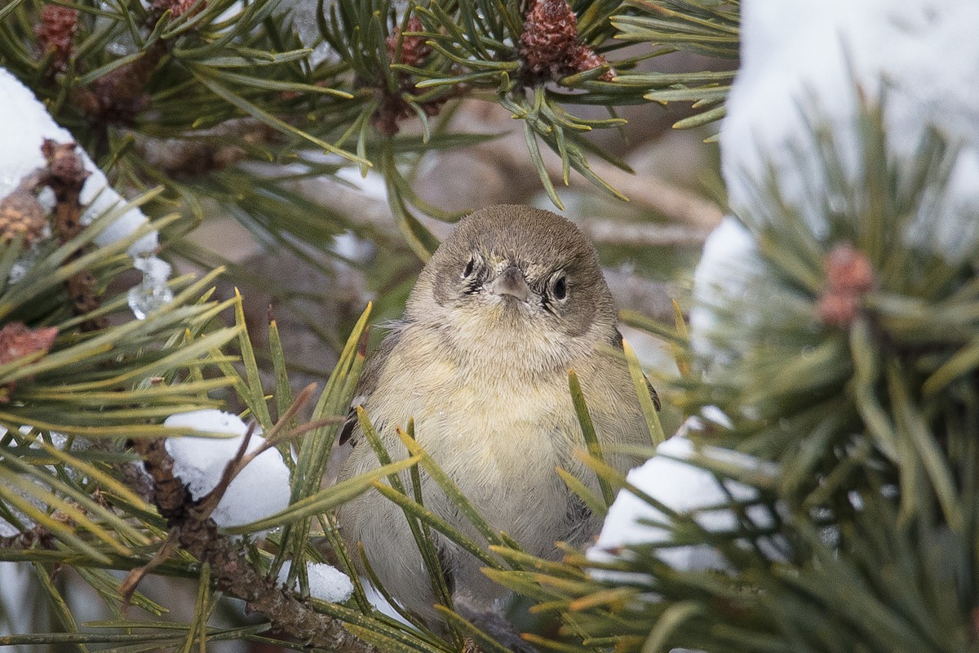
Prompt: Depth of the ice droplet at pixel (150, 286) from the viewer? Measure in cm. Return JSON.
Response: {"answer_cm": 24.4}

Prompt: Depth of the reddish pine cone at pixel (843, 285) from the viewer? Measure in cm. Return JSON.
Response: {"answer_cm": 19.9}

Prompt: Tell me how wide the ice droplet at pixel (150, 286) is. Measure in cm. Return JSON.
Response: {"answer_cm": 0.7}

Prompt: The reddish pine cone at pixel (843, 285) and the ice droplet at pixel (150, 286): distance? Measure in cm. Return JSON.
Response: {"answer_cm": 11.7}

